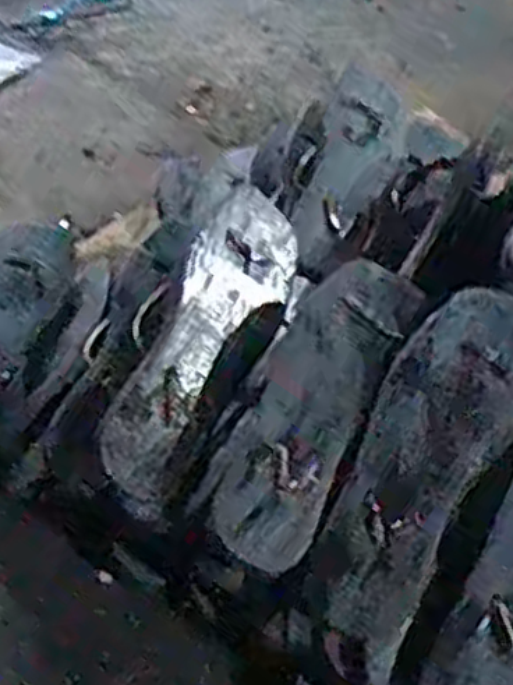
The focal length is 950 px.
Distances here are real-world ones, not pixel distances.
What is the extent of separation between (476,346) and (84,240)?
539mm

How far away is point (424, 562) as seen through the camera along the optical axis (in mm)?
603

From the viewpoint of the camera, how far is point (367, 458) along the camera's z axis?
0.63 meters

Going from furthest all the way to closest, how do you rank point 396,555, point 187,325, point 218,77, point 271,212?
point 218,77
point 271,212
point 187,325
point 396,555

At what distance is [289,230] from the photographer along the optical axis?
0.76 m

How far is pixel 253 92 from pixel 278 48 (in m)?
0.13

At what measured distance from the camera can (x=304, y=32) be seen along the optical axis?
1401 mm

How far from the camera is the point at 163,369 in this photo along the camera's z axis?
65.7cm

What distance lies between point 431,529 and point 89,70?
944 mm

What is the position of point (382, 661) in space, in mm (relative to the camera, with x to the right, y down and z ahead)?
(79, 202, 602)

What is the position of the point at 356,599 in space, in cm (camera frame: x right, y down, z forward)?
(6.4, 16.5, 61.2)

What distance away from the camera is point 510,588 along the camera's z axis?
582 millimetres

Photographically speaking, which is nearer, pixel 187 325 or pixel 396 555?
pixel 396 555

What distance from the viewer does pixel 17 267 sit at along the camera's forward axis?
0.88 m

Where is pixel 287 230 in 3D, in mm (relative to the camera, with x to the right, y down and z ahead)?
(25, -89, 760)

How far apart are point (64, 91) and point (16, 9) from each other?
309 millimetres

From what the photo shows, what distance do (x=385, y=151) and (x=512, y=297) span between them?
0.753ft

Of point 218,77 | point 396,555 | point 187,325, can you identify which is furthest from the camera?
point 218,77

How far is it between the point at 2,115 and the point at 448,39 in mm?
630

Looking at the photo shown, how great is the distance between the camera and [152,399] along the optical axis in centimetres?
64.2

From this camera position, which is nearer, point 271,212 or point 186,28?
point 271,212

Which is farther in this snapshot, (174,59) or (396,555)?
(174,59)

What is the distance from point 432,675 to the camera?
1.930ft
